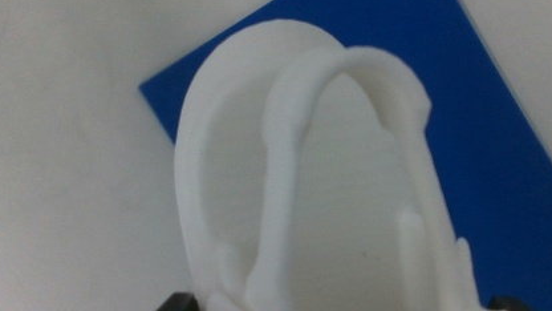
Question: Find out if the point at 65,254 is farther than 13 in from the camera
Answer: no

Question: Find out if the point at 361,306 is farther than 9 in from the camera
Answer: no

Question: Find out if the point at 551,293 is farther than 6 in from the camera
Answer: yes

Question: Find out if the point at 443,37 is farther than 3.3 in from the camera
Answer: yes

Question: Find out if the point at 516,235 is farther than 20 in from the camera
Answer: no

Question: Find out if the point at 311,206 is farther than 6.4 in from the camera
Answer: no

